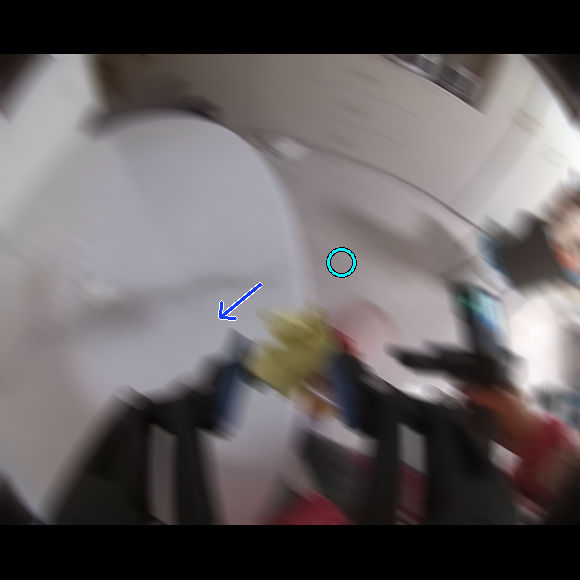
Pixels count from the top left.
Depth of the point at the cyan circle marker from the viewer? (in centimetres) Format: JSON {"estimate_cm": 114.9}
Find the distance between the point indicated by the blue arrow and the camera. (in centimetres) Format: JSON {"estimate_cm": 22.9}
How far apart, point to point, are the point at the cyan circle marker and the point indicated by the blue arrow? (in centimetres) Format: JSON {"estimate_cm": 100.5}
